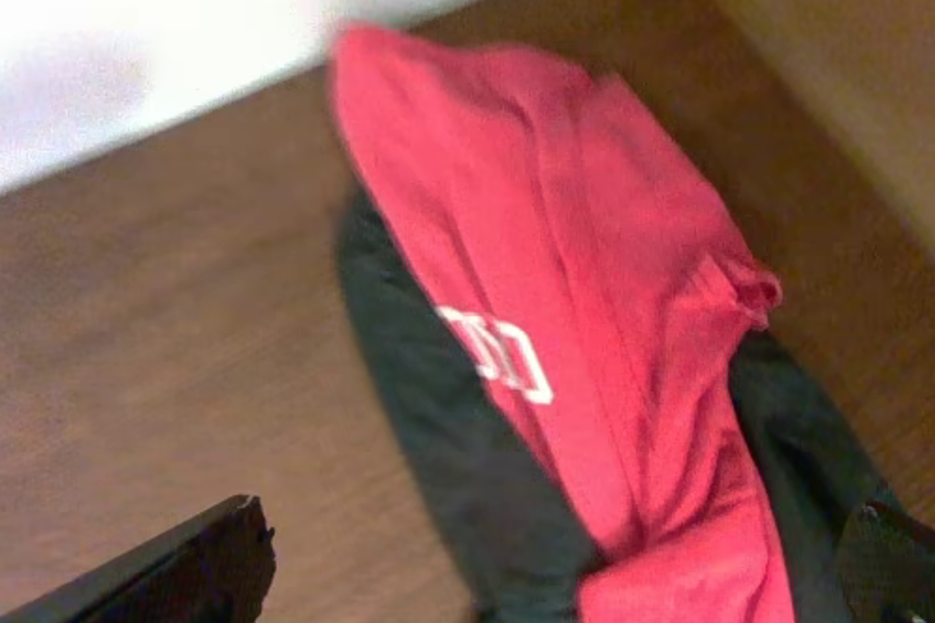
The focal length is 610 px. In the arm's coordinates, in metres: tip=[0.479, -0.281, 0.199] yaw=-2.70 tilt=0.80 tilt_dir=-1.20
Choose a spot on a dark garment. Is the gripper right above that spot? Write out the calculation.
Dark garment: pixel (525, 552)
Where the gripper would land: (523, 536)
Offset right in the picture ~ 0.001 m
Offset up in the picture ~ -0.006 m
Picture right, in the arm's axes = (cos(yaw), sin(yaw)) = (cos(-2.70), sin(-2.70)) = (-0.904, -0.427)
Picture up, in the arm's axes = (-sin(yaw), cos(yaw)) = (0.427, -0.904)
Move = offset right * picture right + offset up * picture up = 0.001 * (-0.904, -0.427) + (-0.006) * (0.427, -0.904) = (-0.003, 0.005) m
Goal = tip + move = (0.479, -0.281) + (-0.003, 0.005) = (0.476, -0.276) m
Length of the move = sqrt((-0.003)**2 + 0.005**2) = 0.006 m
Lined up (within 0.02 m)? 0.006 < 0.02, so yes
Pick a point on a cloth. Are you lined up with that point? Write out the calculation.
Cloth: pixel (595, 283)
Where the gripper would land: (523, 536)
Offset right in the picture ~ 0.032 m
Offset up in the picture ~ 0.117 m
Picture right, in the arm's axes = (cos(yaw), sin(yaw)) = (cos(-2.70), sin(-2.70)) = (-0.904, -0.427)
Picture up, in the arm's axes = (-sin(yaw), cos(yaw)) = (0.427, -0.904)
Move = offset right * picture right + offset up * picture up = 0.032 * (-0.904, -0.427) + 0.117 * (0.427, -0.904) = (0.021, -0.119) m
Goal = tip + move = (0.479, -0.281) + (0.021, -0.119) = (0.500, -0.400) m
Length of the move = sqrt(0.021**2 + (-0.119)**2) = 0.121 m
Lined up (within 0.02 m)? 0.121 >= 0.02, so no
